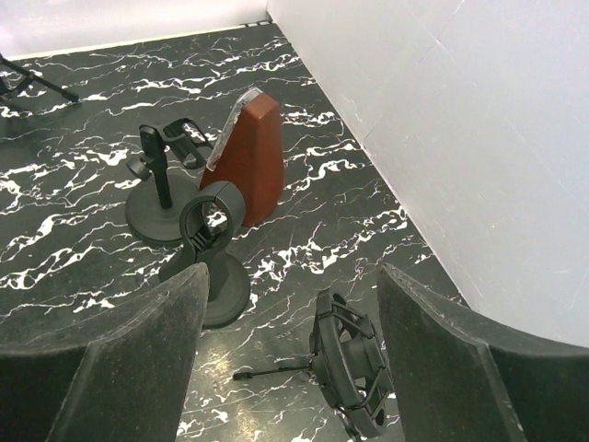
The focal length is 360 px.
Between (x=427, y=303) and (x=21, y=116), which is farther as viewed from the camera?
(x=21, y=116)

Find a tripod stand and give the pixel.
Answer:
(354, 374)

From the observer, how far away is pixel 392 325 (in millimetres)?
127

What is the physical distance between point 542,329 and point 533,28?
15.25 inches

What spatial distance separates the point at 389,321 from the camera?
130 mm

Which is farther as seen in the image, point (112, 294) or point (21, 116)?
point (21, 116)

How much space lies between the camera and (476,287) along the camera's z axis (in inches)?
22.54

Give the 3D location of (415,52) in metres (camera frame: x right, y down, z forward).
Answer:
(0.177, -0.253, 0.527)

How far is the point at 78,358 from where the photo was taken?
6.2cm

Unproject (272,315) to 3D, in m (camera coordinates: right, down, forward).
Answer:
(-0.031, 0.128, 0.510)

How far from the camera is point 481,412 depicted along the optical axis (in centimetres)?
6.7

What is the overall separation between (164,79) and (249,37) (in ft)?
0.721

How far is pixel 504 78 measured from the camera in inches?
17.09

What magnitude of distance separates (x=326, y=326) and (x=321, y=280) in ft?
1.102

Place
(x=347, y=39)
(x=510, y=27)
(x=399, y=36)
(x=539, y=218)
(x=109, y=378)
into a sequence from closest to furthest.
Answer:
1. (x=109, y=378)
2. (x=510, y=27)
3. (x=539, y=218)
4. (x=399, y=36)
5. (x=347, y=39)

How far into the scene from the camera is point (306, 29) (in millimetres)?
722

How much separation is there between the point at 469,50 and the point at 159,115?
483mm

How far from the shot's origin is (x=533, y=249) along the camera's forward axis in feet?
1.556
